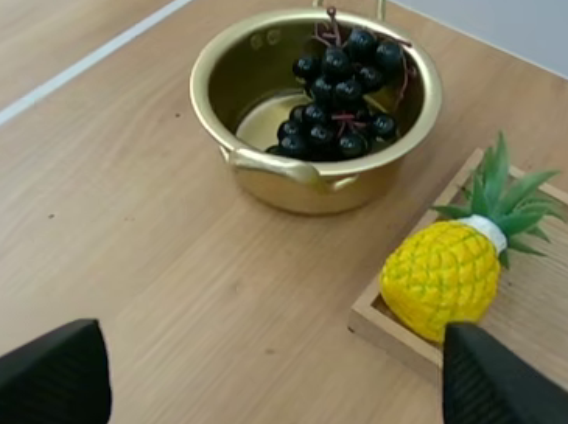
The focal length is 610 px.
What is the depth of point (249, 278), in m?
0.38
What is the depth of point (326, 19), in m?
0.45
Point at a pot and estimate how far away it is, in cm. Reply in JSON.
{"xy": [243, 86], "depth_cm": 45.3}
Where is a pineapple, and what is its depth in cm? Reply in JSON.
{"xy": [441, 275], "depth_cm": 31.6}
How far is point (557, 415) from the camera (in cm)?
7.7
